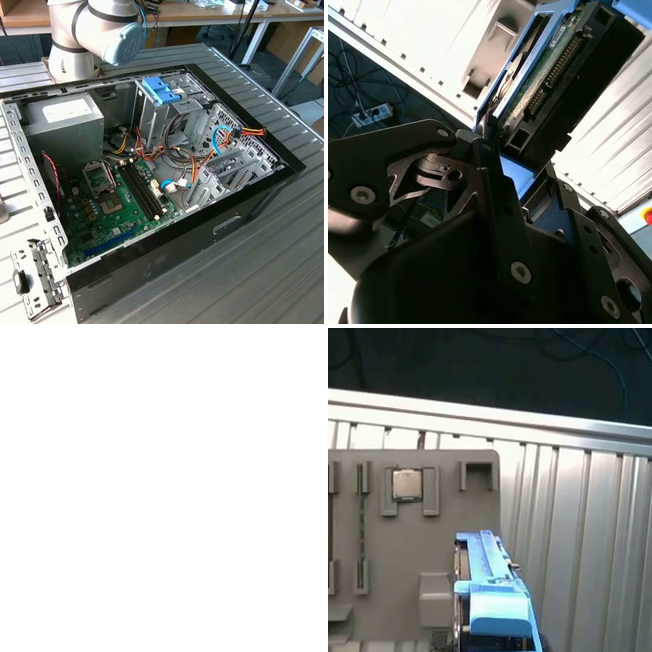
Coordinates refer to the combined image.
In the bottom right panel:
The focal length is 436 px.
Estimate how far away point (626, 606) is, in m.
0.521
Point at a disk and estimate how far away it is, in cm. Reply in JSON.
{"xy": [496, 649], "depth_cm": 12.4}
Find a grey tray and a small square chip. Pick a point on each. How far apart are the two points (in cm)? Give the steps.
Grey tray: pixel (370, 597), depth ≈ 49.1 cm
Small square chip: pixel (407, 483), depth ≈ 48.9 cm
Offset across the image ≈ 13.6 cm
Depth offset = 49.1 − 48.9 = 0.2 cm
Distance = √(offset across the image² + depth offset²) = √(13.6² + 0.2²) = 13.6 cm
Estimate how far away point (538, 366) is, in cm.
137.2
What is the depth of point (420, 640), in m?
0.501
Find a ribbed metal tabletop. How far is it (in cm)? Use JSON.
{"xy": [642, 542], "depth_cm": 52.5}
